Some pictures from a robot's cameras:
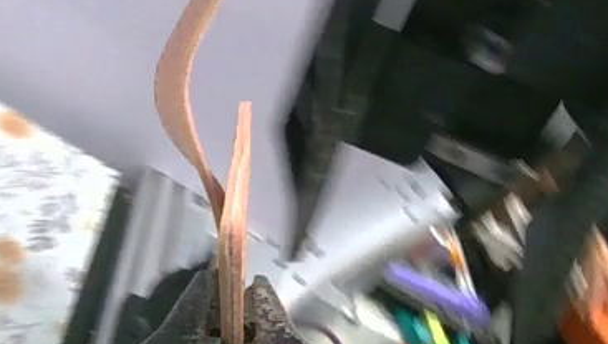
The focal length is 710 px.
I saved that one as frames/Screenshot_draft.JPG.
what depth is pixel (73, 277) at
63.0 centimeters.
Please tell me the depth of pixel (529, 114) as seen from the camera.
27.6 centimeters.
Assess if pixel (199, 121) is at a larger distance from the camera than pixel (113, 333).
Yes.
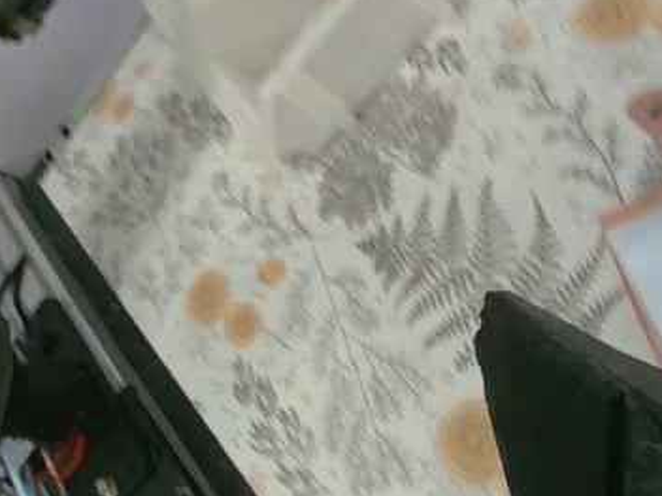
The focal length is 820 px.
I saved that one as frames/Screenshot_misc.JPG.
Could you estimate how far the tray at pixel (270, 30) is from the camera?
56.8 centimeters.
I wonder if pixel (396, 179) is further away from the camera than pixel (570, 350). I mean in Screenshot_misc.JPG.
Yes.
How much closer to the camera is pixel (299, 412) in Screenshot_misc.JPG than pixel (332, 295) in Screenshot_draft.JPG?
8.9 centimeters.
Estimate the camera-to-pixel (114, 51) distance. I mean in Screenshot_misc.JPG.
74.1 centimeters.
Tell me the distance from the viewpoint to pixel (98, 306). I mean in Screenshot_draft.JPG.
62.4 centimeters.
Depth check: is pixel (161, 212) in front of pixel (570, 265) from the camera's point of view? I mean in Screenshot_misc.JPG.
No.
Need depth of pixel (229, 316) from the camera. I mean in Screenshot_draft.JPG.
11.3 centimeters.
